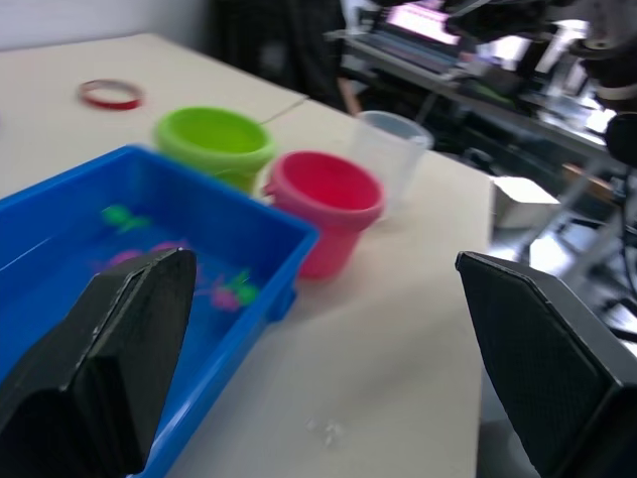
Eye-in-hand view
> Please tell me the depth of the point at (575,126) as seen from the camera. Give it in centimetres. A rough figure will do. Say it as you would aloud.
One hundred seven centimetres.
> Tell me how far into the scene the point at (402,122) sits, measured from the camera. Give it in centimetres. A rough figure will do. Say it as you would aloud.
Fifty centimetres.
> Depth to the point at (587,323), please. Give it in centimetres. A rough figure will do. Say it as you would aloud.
Six centimetres.
